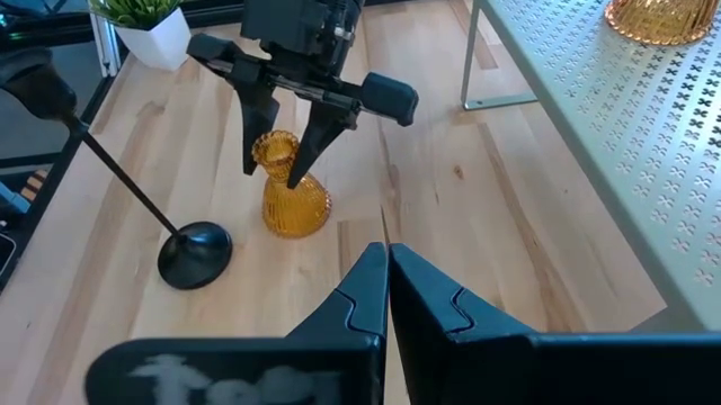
estimated 3D distance, the spot at column 416, row 318 to the stand at column 611, row 149: 192 mm
the stand at column 611, row 149 depth (from camera): 206 mm
spatial distance the spot at column 341, row 107 to the spot at column 490, row 72: 280 mm
lens-to-spot at column 341, row 107 distance: 278 mm
front-most of the spot at column 526, row 216, the spot at column 490, row 72: the spot at column 526, row 216
